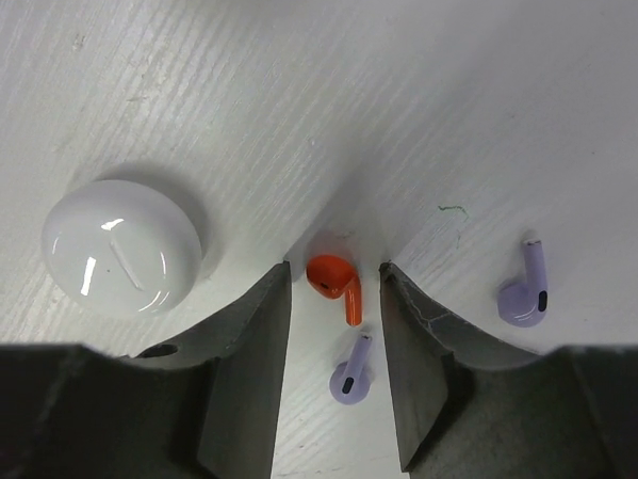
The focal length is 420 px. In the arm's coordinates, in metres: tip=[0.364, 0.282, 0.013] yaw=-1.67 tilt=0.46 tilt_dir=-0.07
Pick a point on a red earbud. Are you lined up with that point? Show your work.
Red earbud: pixel (336, 281)
Going straight down, the gripper lands at: (335, 271)
Gap right in the picture: about 0.000 m
Gap up in the picture: about -0.002 m
Picture right, in the arm's axes = (cos(yaw), sin(yaw)) = (cos(-1.67), sin(-1.67)) = (-0.099, -0.995)
Picture up, in the arm's axes = (-sin(yaw), cos(yaw)) = (0.995, -0.099)
Move = gap right * picture right + gap up * picture up = 0.000 * (-0.099, -0.995) + (-0.002) * (0.995, -0.099) = (-0.002, 0.000) m
Goal = tip + move = (0.364, 0.282) + (-0.002, 0.000) = (0.362, 0.282) m
Distance to move = sqrt((-0.002)^2 + 0.000^2) = 0.002 m
Lined up (within 0.02 m)? 0.002 < 0.02, so yes
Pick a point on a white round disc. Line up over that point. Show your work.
White round disc: pixel (120, 246)
Going straight down, the gripper lands at: (335, 271)
Gap right in the picture: about -0.066 m
Gap up in the picture: about 0.018 m
Picture right, in the arm's axes = (cos(yaw), sin(yaw)) = (cos(-1.67), sin(-1.67)) = (-0.099, -0.995)
Picture up, in the arm's axes = (-sin(yaw), cos(yaw)) = (0.995, -0.099)
Move = gap right * picture right + gap up * picture up = -0.066 * (-0.099, -0.995) + 0.018 * (0.995, -0.099) = (0.024, 0.064) m
Goal = tip + move = (0.364, 0.282) + (0.024, 0.064) = (0.388, 0.346) m
Distance to move = sqrt(0.024^2 + 0.064^2) = 0.068 m
Lined up already (within 0.02 m)? 0.068 >= 0.02, so no
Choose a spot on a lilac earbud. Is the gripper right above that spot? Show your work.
Lilac earbud: pixel (352, 374)
Going straight down, the gripper lands at: (335, 271)
Gap right in the picture: about 0.006 m
Gap up in the picture: about -0.042 m
Picture right, in the arm's axes = (cos(yaw), sin(yaw)) = (cos(-1.67), sin(-1.67)) = (-0.099, -0.995)
Picture up, in the arm's axes = (-sin(yaw), cos(yaw)) = (0.995, -0.099)
Move = gap right * picture right + gap up * picture up = 0.006 * (-0.099, -0.995) + (-0.042) * (0.995, -0.099) = (-0.042, -0.002) m
Goal = tip + move = (0.364, 0.282) + (-0.042, -0.002) = (0.322, 0.280) m
Distance to move = sqrt((-0.042)^2 + (-0.002)^2) = 0.042 m
Lined up (within 0.02 m)? 0.042 >= 0.02, so no
